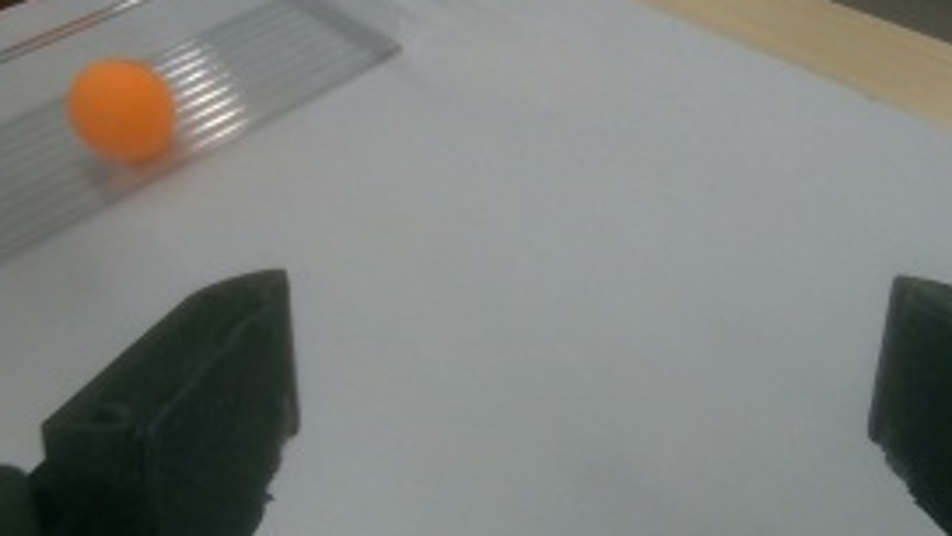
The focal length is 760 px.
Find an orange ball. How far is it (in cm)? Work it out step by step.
Position in the image: (120, 106)
Edge pixels: (122, 61), (122, 162)
Size in pixels = 162 - 61 = 101 px
Real size ~ 4.2 cm
Distance from the camera = focal length * real size / size in pixels = 760 * 4.2 / 101 = 31.6 cm
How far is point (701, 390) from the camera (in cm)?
23.6
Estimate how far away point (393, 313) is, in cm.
26.3
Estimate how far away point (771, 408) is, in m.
0.231
